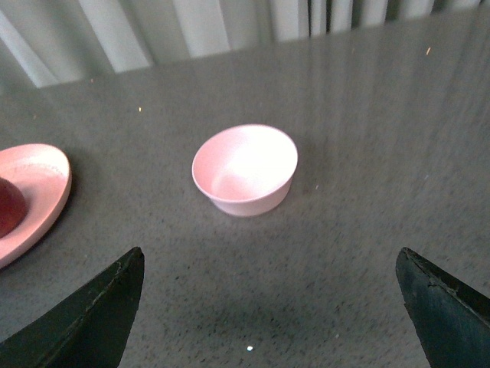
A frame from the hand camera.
The distance from the fingertips to the bowl at pixel 243,166 is 30.6 cm.
The lateral move that lines the hand up with the apple at pixel 12,201 is 30.5 cm left.
Along the tool axis, the apple at pixel 12,201 sits beyond the tool tip by 24.7 cm.
